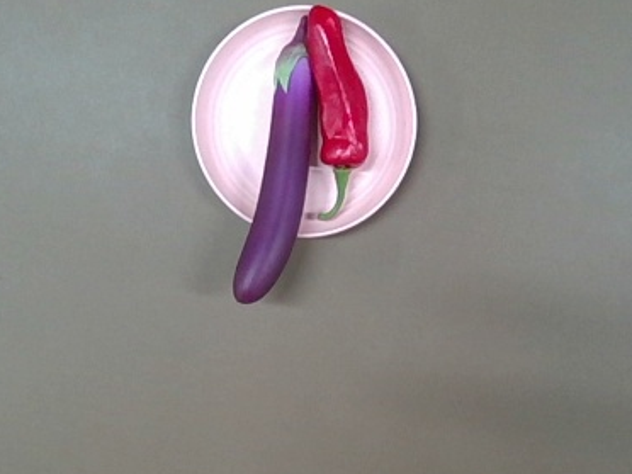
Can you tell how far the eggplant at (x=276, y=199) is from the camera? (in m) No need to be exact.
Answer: The camera is 0.57 metres from the eggplant at (x=276, y=199).
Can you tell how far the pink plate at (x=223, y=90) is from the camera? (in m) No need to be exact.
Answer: The camera is 0.61 metres from the pink plate at (x=223, y=90).
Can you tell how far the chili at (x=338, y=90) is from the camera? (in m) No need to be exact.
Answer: The camera is 0.58 metres from the chili at (x=338, y=90).
